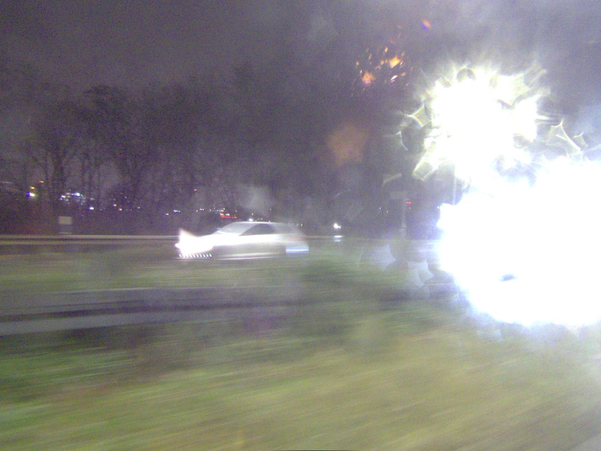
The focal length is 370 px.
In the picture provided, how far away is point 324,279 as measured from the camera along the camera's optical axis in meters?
4.00

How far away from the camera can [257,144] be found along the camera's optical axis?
2082cm

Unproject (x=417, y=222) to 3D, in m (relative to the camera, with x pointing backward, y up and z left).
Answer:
(-29.65, 0.23, -9.51)

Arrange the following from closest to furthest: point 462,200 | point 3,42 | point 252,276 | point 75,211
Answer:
point 3,42, point 252,276, point 75,211, point 462,200

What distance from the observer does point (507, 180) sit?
21.1 feet

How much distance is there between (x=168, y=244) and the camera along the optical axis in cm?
1489

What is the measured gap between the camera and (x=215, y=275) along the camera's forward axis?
3.50 meters

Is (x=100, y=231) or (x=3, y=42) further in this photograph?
(x=100, y=231)

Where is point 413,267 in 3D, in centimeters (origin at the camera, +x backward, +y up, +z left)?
(-493, -55, -153)

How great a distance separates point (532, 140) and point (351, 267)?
4.44 metres

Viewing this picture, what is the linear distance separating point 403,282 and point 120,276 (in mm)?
3050

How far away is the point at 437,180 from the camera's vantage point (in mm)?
42238

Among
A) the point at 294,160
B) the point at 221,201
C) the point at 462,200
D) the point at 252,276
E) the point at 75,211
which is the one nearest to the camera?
the point at 252,276

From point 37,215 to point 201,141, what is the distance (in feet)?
42.5

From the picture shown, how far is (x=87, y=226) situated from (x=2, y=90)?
1506cm

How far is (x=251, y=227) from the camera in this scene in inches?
478

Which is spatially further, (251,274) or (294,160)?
(294,160)

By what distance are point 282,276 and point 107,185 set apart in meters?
36.7

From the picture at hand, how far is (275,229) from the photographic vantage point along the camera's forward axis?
41.6 feet

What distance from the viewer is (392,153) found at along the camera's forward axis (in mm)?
25984

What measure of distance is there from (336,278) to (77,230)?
44.6ft

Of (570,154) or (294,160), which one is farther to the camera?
(570,154)

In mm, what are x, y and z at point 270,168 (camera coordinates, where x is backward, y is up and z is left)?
(-19949, 2916, 1564)
